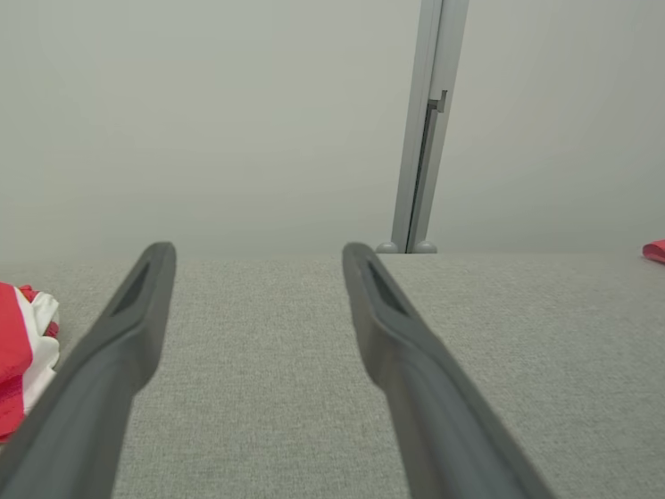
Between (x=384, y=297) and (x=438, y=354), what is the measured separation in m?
0.019

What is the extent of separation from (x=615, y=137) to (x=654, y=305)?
46.7 cm

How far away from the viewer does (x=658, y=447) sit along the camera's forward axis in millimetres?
272

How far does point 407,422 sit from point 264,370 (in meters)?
0.239

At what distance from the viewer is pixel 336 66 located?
65.0 centimetres

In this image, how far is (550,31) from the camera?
67.8 centimetres

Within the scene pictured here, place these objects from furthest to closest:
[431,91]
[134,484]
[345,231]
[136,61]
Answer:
[345,231], [431,91], [136,61], [134,484]

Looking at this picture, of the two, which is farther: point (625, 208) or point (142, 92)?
point (625, 208)

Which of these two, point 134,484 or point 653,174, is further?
point 653,174

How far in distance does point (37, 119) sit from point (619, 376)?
0.768 metres

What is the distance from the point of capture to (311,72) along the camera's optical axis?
2.130ft

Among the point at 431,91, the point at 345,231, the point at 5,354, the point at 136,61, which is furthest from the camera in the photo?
the point at 345,231

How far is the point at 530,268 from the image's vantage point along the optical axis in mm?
476

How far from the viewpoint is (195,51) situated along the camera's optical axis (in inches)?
23.94

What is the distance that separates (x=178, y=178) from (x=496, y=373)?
0.558 meters

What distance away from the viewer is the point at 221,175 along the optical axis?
0.698 metres

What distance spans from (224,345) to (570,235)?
2.431ft

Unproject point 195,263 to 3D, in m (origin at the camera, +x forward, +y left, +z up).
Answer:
(0.450, 0.144, -0.016)

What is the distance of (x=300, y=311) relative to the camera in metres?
0.367

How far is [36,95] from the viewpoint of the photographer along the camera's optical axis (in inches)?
23.50

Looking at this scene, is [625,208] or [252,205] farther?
[625,208]

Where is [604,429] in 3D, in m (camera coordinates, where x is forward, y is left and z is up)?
(0.279, -0.159, -0.106)

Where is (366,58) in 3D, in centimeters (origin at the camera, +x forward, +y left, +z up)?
(65.3, -5.1, 28.7)
